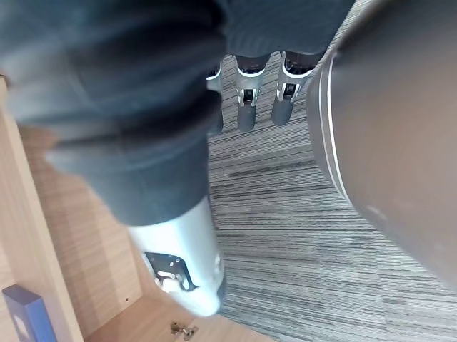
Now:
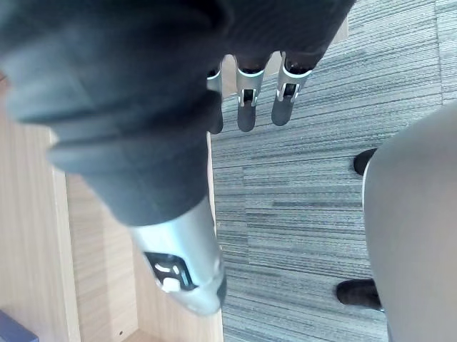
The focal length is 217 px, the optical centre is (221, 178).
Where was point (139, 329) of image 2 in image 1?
[144, 295]
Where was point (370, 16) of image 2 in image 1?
out of view
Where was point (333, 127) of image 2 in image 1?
[265, 97]
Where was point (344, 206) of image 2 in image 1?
[284, 168]
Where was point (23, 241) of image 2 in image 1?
[16, 228]
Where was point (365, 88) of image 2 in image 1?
hidden
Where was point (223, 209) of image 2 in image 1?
hidden
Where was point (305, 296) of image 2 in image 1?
[266, 249]
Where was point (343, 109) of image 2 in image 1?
[271, 79]
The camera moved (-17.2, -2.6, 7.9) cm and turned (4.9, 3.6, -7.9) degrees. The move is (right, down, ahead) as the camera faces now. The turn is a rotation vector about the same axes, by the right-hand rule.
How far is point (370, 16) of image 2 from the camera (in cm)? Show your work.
In image 1: out of view, so can't triangulate
Depth ~ 49.0 cm
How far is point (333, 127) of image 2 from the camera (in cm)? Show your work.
In image 1: (265, 97)
Lens distortion: small
Without the rotation = (265, 97) rotated by (-4.9, -3.6, 7.9) degrees = (259, 124)
Parallax in x = 259 - 333 = -74 px
Pixels from centre = 259 - 221 = 38 px
Depth = (focal length * move right - pixels from centre * move ahead) / parallax = (217 * (-17.2) - 38 * 7.9) / (-74) = (-3732.4 - 300.2) / (-74) = -4032.6 / (-74) = 54.5 cm
